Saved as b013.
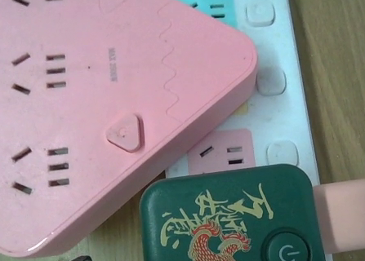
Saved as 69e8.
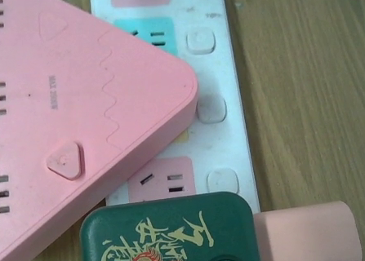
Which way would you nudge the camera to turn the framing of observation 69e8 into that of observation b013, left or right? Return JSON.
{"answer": "left"}

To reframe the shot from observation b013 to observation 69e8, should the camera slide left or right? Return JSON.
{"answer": "right"}

